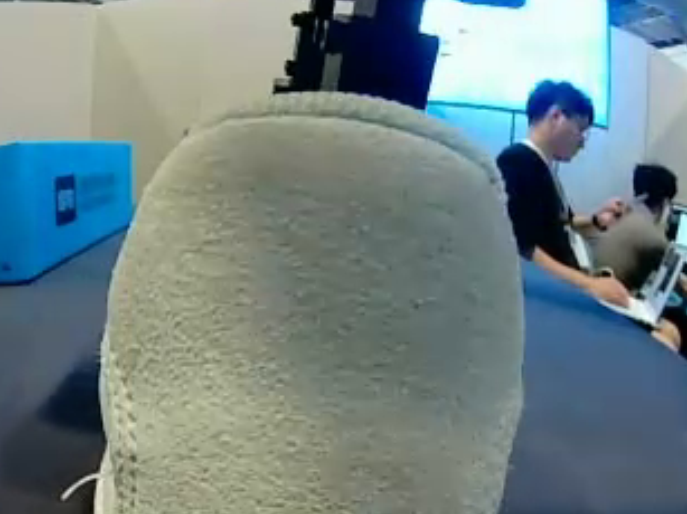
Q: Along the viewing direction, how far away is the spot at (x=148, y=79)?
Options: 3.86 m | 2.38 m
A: 2.38 m
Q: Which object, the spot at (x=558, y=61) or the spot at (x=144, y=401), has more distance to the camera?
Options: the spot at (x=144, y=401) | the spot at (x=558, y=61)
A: the spot at (x=558, y=61)
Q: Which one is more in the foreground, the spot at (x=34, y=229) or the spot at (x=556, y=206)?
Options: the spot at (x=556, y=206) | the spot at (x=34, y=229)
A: the spot at (x=34, y=229)
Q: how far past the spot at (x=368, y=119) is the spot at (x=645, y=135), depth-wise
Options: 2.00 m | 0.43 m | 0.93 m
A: 2.00 m
